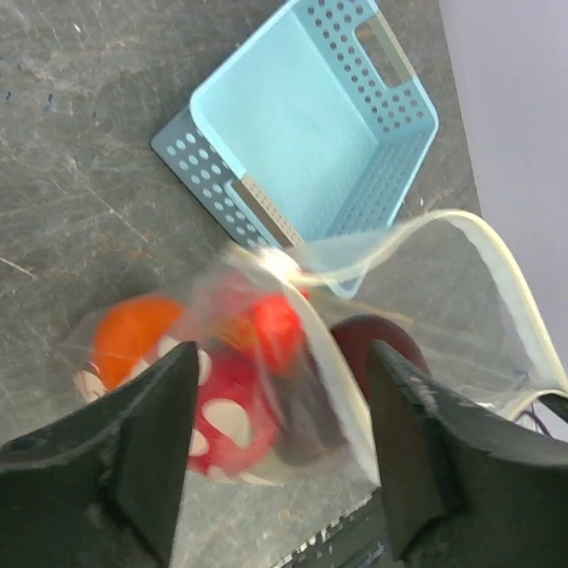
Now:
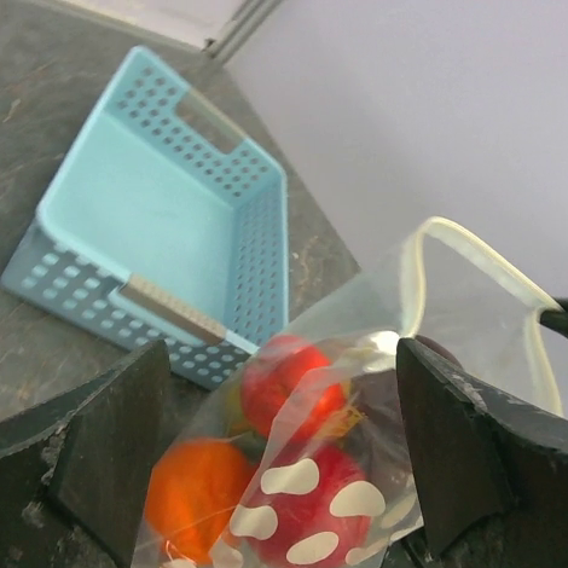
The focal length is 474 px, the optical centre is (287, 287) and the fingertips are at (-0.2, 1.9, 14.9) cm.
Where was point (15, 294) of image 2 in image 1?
[161, 157]
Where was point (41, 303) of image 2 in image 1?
[176, 171]
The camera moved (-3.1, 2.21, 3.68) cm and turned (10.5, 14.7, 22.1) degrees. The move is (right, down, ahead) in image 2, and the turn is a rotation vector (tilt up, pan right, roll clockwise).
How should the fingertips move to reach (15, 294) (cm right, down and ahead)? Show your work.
Match in image 1: (161, 157)
Lens distortion: small
Corrected for the turn = (161, 157) rotated by (-10.5, -14.7, -22.1) degrees = (-3, 322)
Disparity in y = 322 - 294 = 28 px
Pixels from centre = 322 - 287 = 35 px
Depth = (focal length · move down - pixels from centre · move ahead) / disparity = (474 · 2.21 - 35 · 3.68) / 28 = (1047.54 - 128.8) / 28 = 918.74 / 28 = 32.8 cm
Right of the camera ≈ -19.1 cm
Down from the camera ≈ 0.4 cm
Offset = (right, down, depth) - fingertips = (-19.1, 0.4, 32.8) - (-0.2, 1.9, 14.9) = (-18.9, -1.5, 17.9) cm
Between the fingers? no
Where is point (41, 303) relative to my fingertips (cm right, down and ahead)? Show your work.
Match in image 1: (176, 171)
Lens distortion: small
Corrected for the turn = (176, 171) rotated by (-10.5, -14.7, -22.1) degrees = (20, 330)
Disparity in y = 330 - 303 = 27 px
Pixels from centre = 330 - 287 = 43 px
Depth = (focal length · move down - pixels from centre · move ahead) / disparity = (474 · 2.21 - 43 · 3.68) / 27 = (1047.54 - 158.24) / 27 = 889.3 / 27 = 32.9 cm
Right of the camera ≈ -17.2 cm
Down from the camera ≈ 1.1 cm
Offset = (right, down, depth) - fingertips = (-17.2, 1.1, 32.9) - (-0.2, 1.9, 14.9) = (-17.0, -0.8, 18.0) cm
Between the fingers? no
